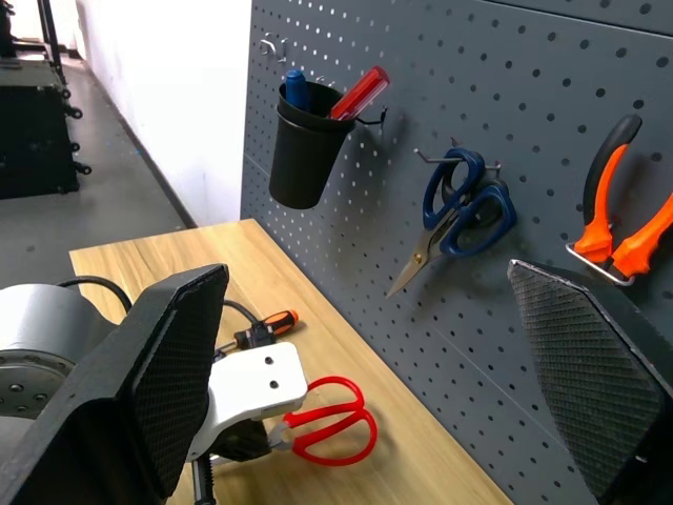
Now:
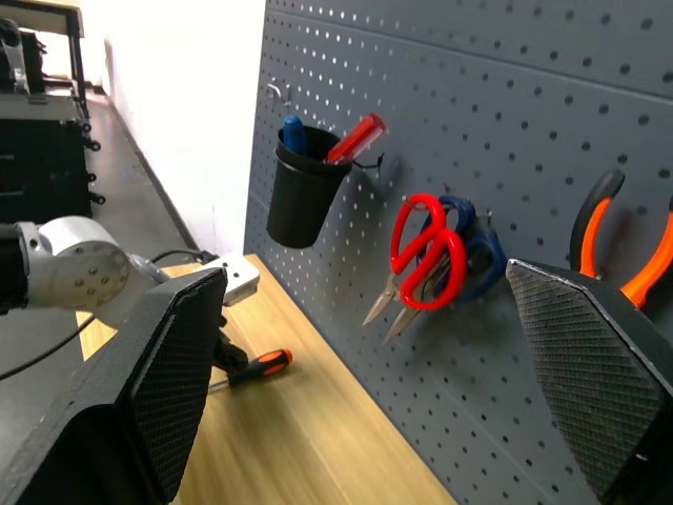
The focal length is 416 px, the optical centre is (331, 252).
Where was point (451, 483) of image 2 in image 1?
[457, 430]
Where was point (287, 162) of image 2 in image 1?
[290, 119]
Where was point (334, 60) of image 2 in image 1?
[333, 11]
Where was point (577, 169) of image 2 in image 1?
[591, 117]
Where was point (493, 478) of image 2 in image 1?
[499, 423]
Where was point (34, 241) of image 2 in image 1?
moved
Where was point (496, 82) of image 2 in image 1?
[507, 28]
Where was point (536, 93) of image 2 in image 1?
[550, 38]
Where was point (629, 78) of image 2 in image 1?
[649, 19]
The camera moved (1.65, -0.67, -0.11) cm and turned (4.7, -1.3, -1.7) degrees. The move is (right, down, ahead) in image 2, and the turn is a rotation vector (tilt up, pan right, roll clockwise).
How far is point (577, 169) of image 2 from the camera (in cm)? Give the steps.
In image 1: (591, 117)
Lens distortion: small
Corrected for the turn = (591, 117) rotated by (-4.7, 1.3, 1.7) degrees = (602, 160)
Disparity in x = 602 - 577 = 25 px
Pixels from centre = 602 - 331 = 271 px
Depth = (focal length * move right - pixels from centre * move ahead) / disparity = (416 * 1.65 - 271 * (-0.11)) / 25 = (686.4 - (-29.81)) / 25 = 716.21 / 25 = 28.6 cm
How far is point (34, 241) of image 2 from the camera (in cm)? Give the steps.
In image 1: it moved, so can't triangulate
Depth: about 30.4 cm
